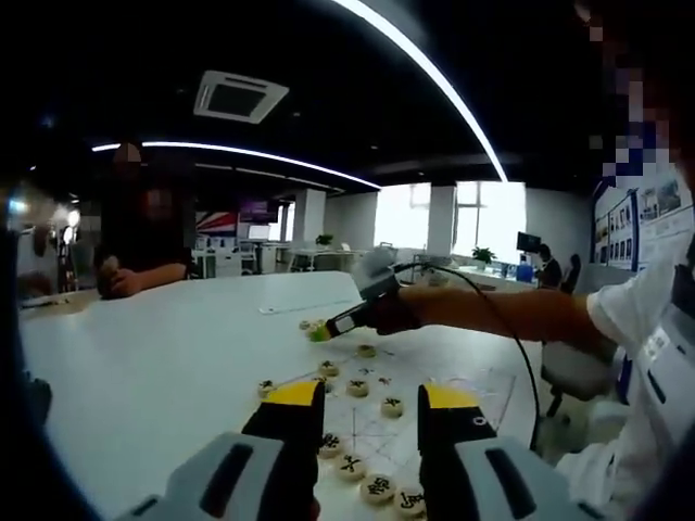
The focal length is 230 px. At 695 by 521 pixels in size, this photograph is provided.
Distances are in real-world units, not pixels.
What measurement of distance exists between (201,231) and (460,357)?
605.3 centimetres

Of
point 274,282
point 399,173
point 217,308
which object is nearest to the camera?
point 217,308

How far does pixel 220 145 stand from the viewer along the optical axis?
2881 mm

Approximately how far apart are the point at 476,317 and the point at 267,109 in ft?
9.396

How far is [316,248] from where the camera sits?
4845 mm

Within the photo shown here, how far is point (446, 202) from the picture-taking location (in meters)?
4.752

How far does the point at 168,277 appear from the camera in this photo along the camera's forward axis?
28.29 inches

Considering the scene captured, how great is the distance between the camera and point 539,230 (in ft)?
11.190

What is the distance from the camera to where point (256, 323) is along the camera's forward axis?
18.35 inches

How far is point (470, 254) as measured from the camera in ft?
14.505

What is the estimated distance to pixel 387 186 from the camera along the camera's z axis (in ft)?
18.771

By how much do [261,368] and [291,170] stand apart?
18.960 ft

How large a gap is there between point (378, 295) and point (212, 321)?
14.95 inches

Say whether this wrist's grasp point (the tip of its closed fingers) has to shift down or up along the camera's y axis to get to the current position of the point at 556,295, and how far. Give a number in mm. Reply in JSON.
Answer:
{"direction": "up", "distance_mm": 24}

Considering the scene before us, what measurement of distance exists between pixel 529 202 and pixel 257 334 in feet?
16.325

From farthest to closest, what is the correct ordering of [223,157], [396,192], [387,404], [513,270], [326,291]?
[396,192] > [223,157] > [513,270] > [326,291] > [387,404]

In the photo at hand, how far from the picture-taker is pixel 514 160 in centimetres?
282.8

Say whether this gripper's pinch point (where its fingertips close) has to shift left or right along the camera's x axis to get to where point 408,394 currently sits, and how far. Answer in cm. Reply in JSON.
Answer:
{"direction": "right", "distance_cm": 6.2}

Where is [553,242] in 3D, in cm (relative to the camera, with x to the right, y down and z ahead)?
(362.7, -70.5, 321.5)

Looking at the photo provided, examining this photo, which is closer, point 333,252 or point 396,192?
point 333,252

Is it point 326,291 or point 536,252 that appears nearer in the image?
point 326,291

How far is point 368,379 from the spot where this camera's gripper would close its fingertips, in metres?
0.200

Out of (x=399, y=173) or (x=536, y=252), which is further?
(x=399, y=173)

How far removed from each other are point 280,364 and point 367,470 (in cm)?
21.7

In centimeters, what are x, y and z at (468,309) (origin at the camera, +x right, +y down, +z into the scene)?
(16.3, 4.7, 32.7)

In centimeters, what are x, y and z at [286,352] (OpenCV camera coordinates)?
(-12.9, 12.2, 35.8)

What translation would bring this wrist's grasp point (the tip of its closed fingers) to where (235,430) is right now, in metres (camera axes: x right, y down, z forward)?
(-0.126, 0.102, 0.043)
